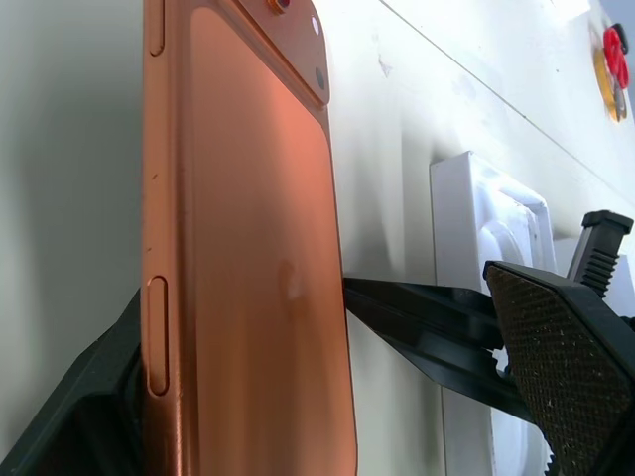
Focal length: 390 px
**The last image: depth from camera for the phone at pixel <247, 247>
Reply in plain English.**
Depth: 80 mm.

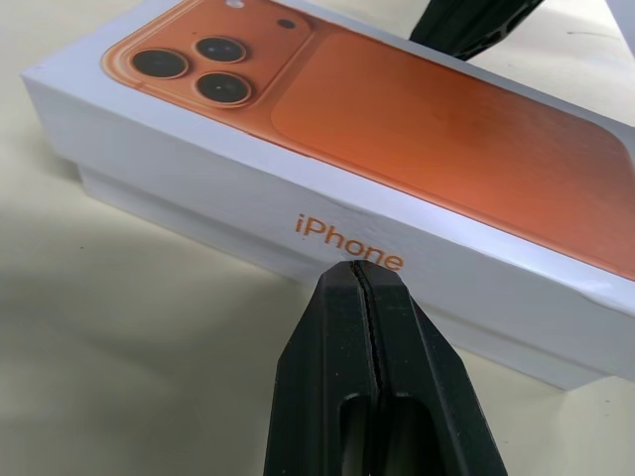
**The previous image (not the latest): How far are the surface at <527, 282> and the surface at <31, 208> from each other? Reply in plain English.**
Somewhere around 108 mm.

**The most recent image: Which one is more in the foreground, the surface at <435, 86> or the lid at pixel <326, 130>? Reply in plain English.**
The lid at pixel <326, 130>, I think.

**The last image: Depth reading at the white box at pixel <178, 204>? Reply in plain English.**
It's 105 mm away.

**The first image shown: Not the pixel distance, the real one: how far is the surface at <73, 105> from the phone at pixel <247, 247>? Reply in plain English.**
~58 mm

